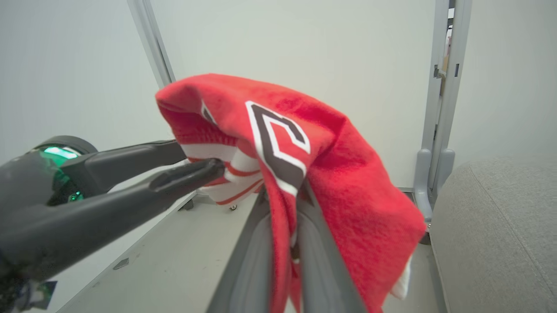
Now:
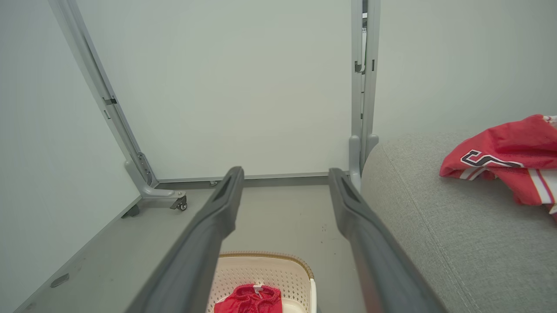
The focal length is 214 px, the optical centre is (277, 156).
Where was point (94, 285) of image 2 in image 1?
[150, 273]
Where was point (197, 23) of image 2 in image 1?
[261, 27]
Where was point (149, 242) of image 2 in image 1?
[201, 238]
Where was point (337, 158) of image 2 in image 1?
[401, 173]
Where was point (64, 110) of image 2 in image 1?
[137, 109]
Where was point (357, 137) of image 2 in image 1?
[427, 151]
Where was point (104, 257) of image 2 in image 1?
[160, 246]
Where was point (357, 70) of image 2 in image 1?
[436, 75]
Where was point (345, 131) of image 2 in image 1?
[415, 144]
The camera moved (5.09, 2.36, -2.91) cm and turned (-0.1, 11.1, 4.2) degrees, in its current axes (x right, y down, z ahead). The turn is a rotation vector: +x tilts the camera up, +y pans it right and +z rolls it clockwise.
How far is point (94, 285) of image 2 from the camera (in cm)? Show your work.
Same point in image 1: (150, 273)
Lens distortion: too large to triangulate
Estimated depth ≈ 66.6 cm
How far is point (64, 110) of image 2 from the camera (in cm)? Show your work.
Same point in image 1: (137, 109)
Lens distortion: too large to triangulate
Estimated depth ≈ 66.7 cm
